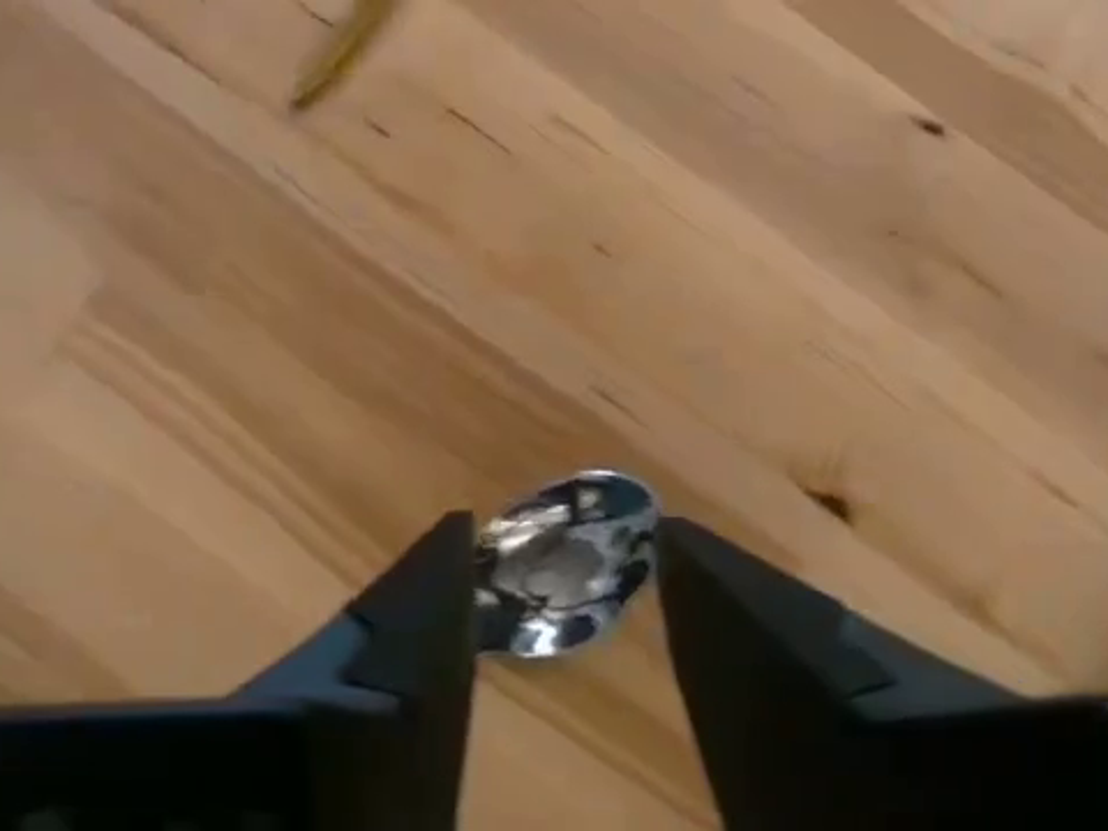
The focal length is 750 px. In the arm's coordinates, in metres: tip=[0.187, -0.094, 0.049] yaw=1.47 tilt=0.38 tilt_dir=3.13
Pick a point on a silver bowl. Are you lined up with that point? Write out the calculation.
Silver bowl: pixel (566, 575)
Going straight down, the gripper lands at: (574, 507)
Error right in the picture ~ -0.002 m
Error up in the picture ~ -0.014 m
Picture right, in the arm's axes = (cos(yaw), sin(yaw)) = (cos(1.47), sin(1.47)) = (0.101, 0.995)
Picture up, in the arm's axes = (-sin(yaw), cos(yaw)) = (-0.995, 0.101)
Move = error right * picture right + error up * picture up = -0.002 * (0.101, 0.995) + (-0.014) * (-0.995, 0.101) = (0.014, -0.003) m
New position = tip + move = (0.187, -0.094) + (0.014, -0.003) = (0.201, -0.097) m
Length of the move = sqrt(0.014**2 + (-0.003)**2) = 0.014 m
Lined up (within 0.02 m)? 0.014 < 0.02, so yes
